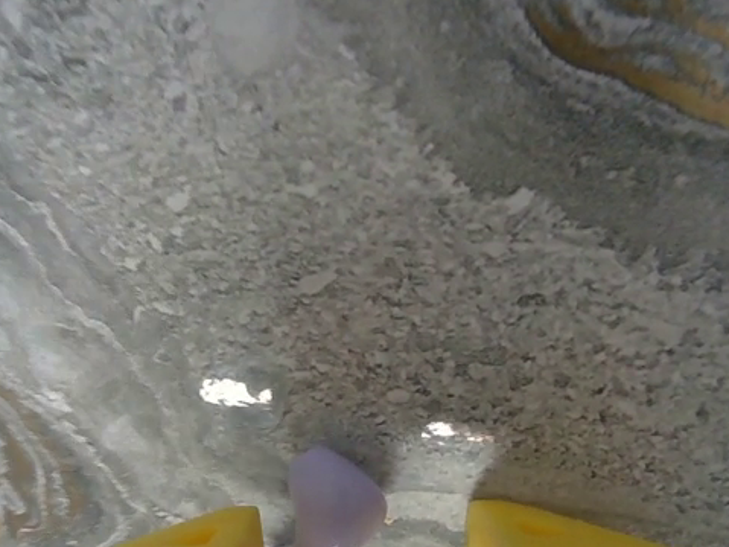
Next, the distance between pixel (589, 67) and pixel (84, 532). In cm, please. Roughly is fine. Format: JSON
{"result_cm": 12}
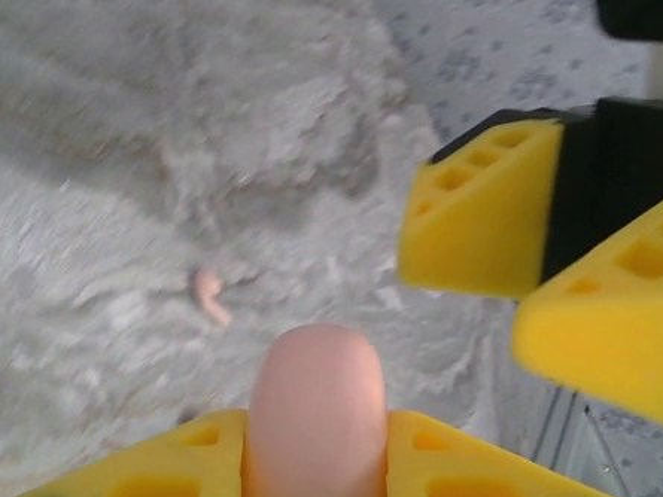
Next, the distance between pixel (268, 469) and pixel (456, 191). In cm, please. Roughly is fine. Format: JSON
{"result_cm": 11}
